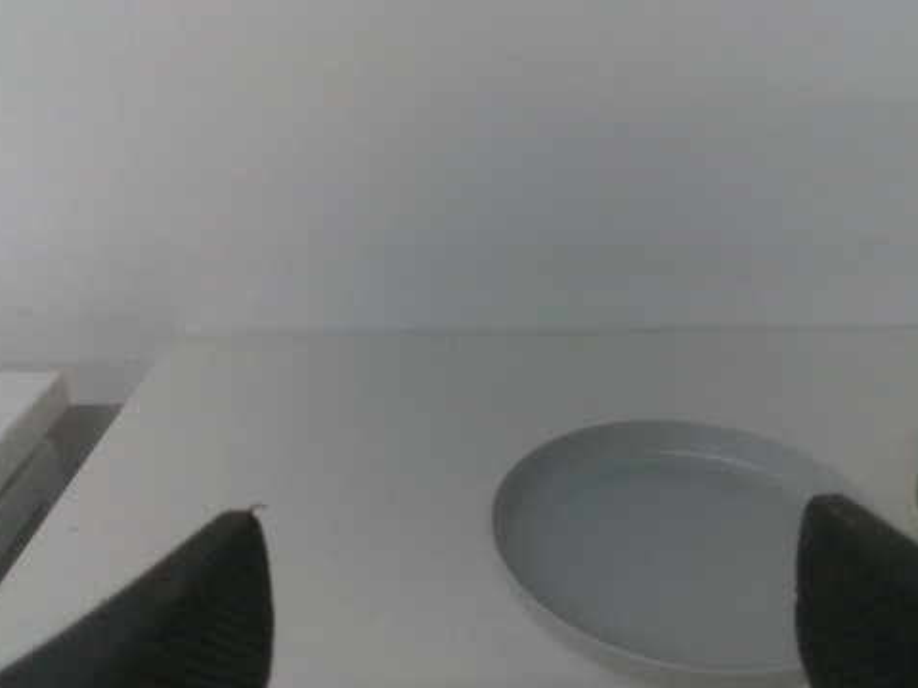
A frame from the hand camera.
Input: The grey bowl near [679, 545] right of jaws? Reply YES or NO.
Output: YES
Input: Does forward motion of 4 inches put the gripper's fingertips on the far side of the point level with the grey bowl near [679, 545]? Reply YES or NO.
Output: NO
